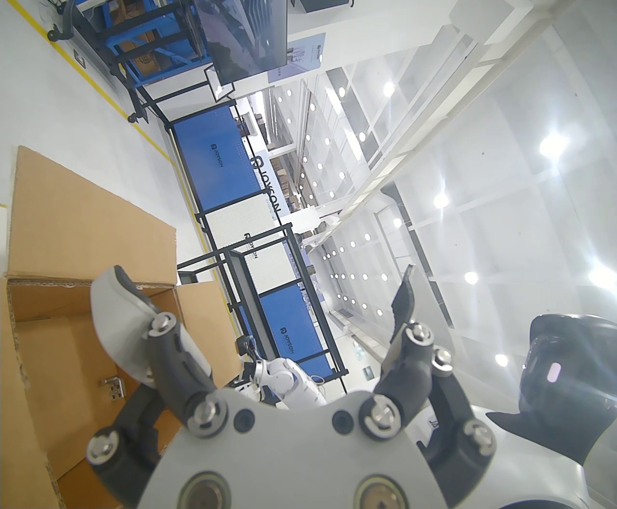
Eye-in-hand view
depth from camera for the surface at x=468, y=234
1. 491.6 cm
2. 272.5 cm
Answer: 1
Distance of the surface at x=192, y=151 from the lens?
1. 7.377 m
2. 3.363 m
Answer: 2
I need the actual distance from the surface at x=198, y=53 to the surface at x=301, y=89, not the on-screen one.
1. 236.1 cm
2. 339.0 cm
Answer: 2
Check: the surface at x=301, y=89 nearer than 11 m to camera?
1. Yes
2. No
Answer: 1
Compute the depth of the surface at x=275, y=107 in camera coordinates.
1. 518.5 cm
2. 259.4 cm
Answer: 1
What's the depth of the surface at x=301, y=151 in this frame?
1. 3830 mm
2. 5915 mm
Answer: 2
